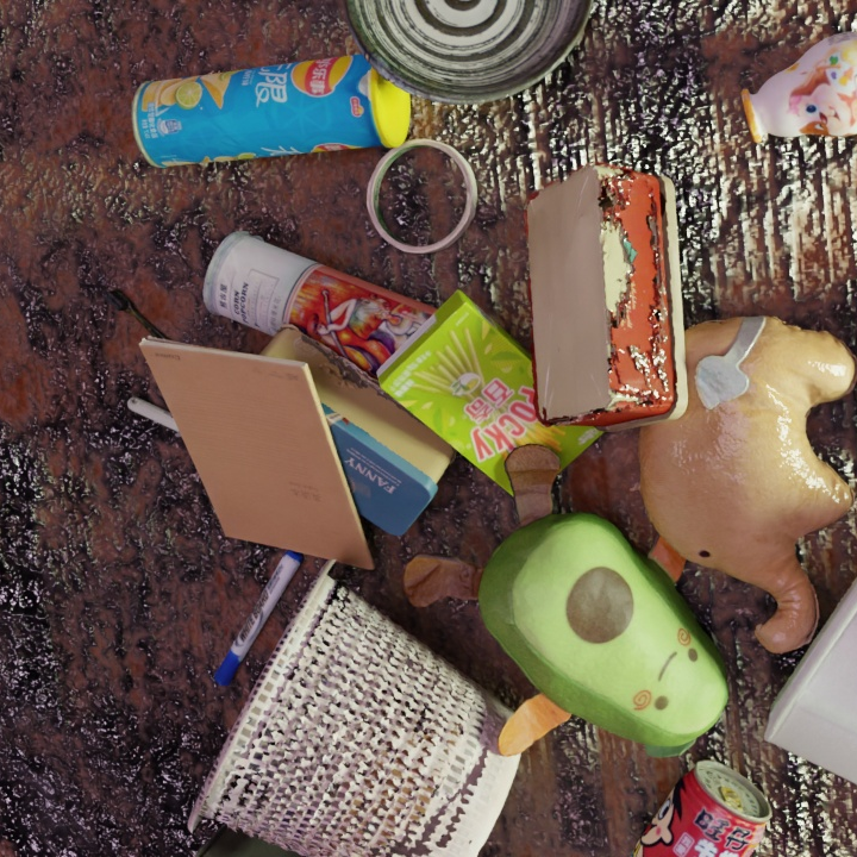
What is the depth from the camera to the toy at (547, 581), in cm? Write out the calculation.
Opposite edges: (508, 456), (689, 746)
Real span across the view ≈ 24.5 cm
Apparent span = √((689 − 508)² + (746 − 456)²) = 342 px
Focal length ≈ 1090 px
Depth = focal length × real span / apparent span = 1090 × 24.5 / 342 = 78.1 cm
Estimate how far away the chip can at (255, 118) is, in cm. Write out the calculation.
Opposite edges: (132, 122), (410, 97)
Real span across the view ≈ 21.7 cm
Apparent span = √((410 − 132)² + (122 − 97)²) = 279 px
Depth = focal length × real span / apparent span = 1090 × 21.7 / 279 = 84.8 cm
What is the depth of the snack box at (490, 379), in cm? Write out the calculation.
Opposite edges: (422, 330), (567, 467)
Real span across the view ≈ 14.3 cm
Apparent span = √((567 − 422)² + (467 − 330)²) = 199 px
Depth = focal length × real span / apparent span = 1090 × 14.3 / 199 = 78.3 cm
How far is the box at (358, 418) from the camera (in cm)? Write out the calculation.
Opposite edges: (262, 351), (433, 499)
Real span across the view ≈ 17.2 cm
Apparent span = √((433 − 262)² + (499 − 351)²) = 226 px
Depth = focal length × real span / apparent span = 1090 × 17.2 / 226 = 83.0 cm
